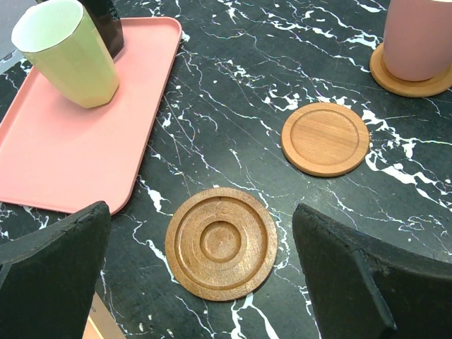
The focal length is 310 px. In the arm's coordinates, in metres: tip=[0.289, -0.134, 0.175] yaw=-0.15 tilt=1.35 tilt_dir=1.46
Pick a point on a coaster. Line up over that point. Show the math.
Coaster: pixel (220, 236)
Spot straight below the gripper: (231, 264)
Offset right in the picture ≈ -0.009 m
Offset up in the picture ≈ 0.028 m
Picture right, in the arm's axes = (cos(yaw), sin(yaw)) = (cos(-0.15), sin(-0.15)) = (0.989, -0.149)
Picture up, in the arm's axes = (-sin(yaw), cos(yaw)) = (0.149, 0.989)
Move = offset right · picture right + offset up · picture up = -0.009 · (0.989, -0.149) + 0.028 · (0.149, 0.989) = (-0.005, 0.029) m
Goal = tip + move = (0.289, -0.134) + (-0.005, 0.029) = (0.284, -0.105) m
Distance to move = √((-0.005)² + 0.029²) = 0.029 m
Lined up before the move (within 0.02 m)? 0.029 ≥ 0.02, so no
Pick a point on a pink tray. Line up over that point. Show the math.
Pink tray: pixel (60, 162)
Spot straight below the gripper: (231, 264)
Offset right in the picture ≈ -0.209 m
Offset up in the picture ≈ 0.132 m
Picture right, in the arm's axes = (cos(yaw), sin(yaw)) = (cos(-0.15), sin(-0.15)) = (0.989, -0.149)
Picture up, in the arm's axes = (-sin(yaw), cos(yaw)) = (0.149, 0.989)
Move = offset right · picture right + offset up · picture up = -0.209 · (0.989, -0.149) + 0.132 · (0.149, 0.989) = (-0.187, 0.162) m
Goal = tip + move = (0.289, -0.134) + (-0.187, 0.162) = (0.102, 0.028) m
Distance to move = √((-0.187)² + 0.162²) = 0.247 m
Lined up before the move (within 0.02 m)? 0.247 ≥ 0.02, so no
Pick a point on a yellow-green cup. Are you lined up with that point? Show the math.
Yellow-green cup: pixel (56, 38)
Spot straight below the gripper: (231, 264)
Offset right in the picture ≈ -0.159 m
Offset up in the picture ≈ 0.210 m
Picture right, in the arm's axes = (cos(yaw), sin(yaw)) = (cos(-0.15), sin(-0.15)) = (0.989, -0.149)
Picture up, in the arm's axes = (-sin(yaw), cos(yaw)) = (0.149, 0.989)
Move = offset right · picture right + offset up · picture up = -0.159 · (0.989, -0.149) + 0.210 · (0.149, 0.989) = (-0.126, 0.231) m
Goal = tip + move = (0.289, -0.134) + (-0.126, 0.231) = (0.163, 0.097) m
Distance to move = √((-0.126)² + 0.231²) = 0.263 m
Lined up (within 0.02 m)? 0.263 ≥ 0.02, so no
